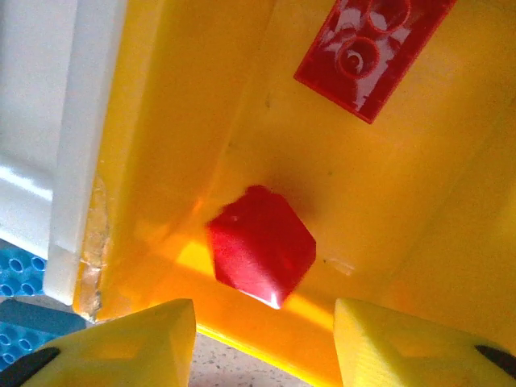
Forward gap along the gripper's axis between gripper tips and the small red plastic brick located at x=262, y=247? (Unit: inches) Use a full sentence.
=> In the pointing direction, the distance still to close between the jaws and the small red plastic brick located at x=262, y=247 is 1.1 inches.
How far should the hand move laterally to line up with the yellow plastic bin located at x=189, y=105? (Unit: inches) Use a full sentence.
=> Lining my fingers up with the yellow plastic bin located at x=189, y=105 takes a sideways move of 0.8 inches left.
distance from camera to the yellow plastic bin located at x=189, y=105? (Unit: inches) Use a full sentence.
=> The photo places the yellow plastic bin located at x=189, y=105 at a depth of 3.6 inches.
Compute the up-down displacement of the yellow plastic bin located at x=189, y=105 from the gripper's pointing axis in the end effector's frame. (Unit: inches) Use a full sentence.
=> In end-effector coordinates, the vertical delta from the gripper's pointing axis to the yellow plastic bin located at x=189, y=105 is 2.2 inches up.
